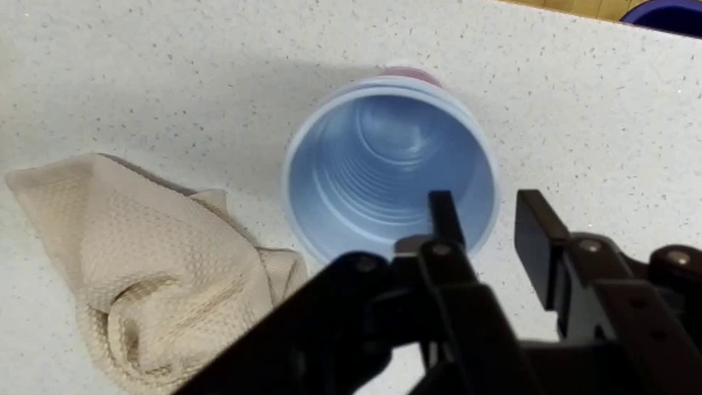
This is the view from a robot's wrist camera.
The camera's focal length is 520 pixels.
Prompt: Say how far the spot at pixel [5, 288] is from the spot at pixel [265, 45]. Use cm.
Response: approx. 31.5 centimetres

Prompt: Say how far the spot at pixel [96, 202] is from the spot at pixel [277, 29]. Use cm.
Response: approx. 17.0 centimetres

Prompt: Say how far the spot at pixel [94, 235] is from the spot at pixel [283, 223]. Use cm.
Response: approx. 12.3 centimetres

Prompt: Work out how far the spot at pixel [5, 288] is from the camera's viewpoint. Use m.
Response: approx. 0.465 metres

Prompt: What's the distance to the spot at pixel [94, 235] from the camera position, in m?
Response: approx. 0.361 metres

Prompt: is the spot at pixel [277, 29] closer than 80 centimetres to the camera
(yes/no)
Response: yes

